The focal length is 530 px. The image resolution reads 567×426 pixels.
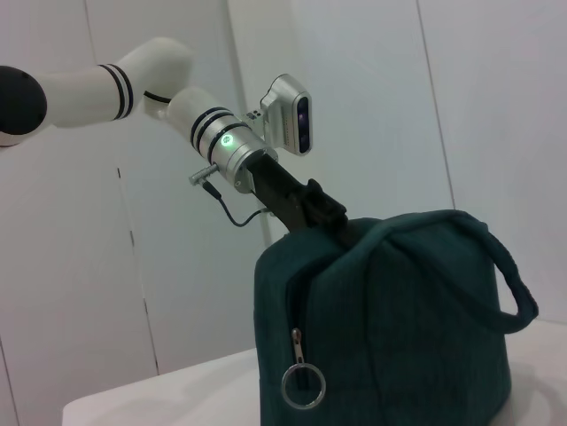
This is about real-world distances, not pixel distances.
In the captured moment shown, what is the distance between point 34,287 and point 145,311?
0.29 meters

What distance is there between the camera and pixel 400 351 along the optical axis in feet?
1.33

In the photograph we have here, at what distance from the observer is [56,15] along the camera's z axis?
1.43 meters

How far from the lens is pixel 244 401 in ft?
2.00

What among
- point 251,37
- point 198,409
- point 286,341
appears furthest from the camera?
point 251,37

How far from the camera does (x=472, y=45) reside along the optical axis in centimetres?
69.9

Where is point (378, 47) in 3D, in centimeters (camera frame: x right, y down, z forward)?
(14.4, -27.0, 87.1)

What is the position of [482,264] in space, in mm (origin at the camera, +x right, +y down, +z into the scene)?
(151, 39, 423)

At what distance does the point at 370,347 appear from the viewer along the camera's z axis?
400 millimetres

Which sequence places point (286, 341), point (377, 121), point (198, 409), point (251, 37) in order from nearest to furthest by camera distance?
point (286, 341), point (198, 409), point (377, 121), point (251, 37)

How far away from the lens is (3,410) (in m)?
1.38

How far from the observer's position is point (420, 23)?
0.78m

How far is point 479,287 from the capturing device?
416 mm

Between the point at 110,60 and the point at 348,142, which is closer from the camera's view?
the point at 348,142

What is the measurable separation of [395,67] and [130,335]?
40.27 inches

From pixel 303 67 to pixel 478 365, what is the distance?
81.7 cm

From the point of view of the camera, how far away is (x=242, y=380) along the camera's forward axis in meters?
0.68

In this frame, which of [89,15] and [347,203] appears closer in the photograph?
[347,203]

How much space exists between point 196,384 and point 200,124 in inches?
13.11

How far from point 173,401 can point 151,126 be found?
0.98 m

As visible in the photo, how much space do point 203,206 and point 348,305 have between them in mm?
1143

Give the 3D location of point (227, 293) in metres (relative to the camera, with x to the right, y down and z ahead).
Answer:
(-0.176, 0.222, 1.517)

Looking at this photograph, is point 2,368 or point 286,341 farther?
point 2,368
